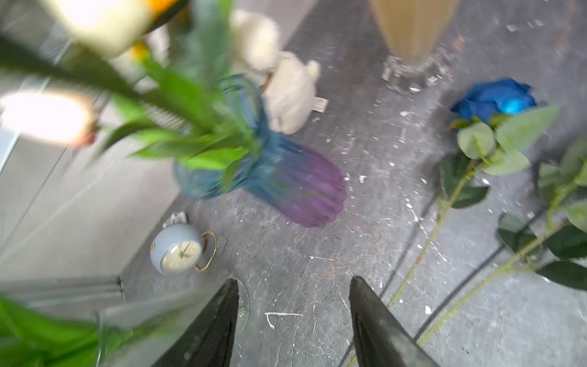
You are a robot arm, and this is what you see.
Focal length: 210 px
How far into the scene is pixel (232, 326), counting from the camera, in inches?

Roughly 3.4 inches.

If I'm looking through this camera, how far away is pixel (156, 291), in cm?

About 48.4 centimetres.

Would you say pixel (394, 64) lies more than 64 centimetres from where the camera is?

no

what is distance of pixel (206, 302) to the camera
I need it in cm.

Pixel (206, 302) sits about 31.4 centimetres away.

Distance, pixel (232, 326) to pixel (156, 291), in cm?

Around 53.4 centimetres, point to point.

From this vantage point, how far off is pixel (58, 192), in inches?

16.7 inches from the camera.

